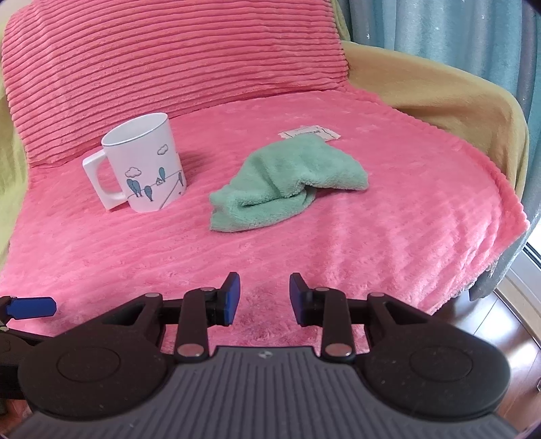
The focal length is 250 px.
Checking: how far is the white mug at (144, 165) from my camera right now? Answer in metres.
0.240

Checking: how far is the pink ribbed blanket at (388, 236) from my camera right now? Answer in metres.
0.234

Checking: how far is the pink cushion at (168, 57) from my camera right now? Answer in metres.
0.416

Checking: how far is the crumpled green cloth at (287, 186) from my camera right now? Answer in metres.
0.248

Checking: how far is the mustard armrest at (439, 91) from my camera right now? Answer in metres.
0.399

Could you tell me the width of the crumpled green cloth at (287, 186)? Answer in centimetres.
8.1

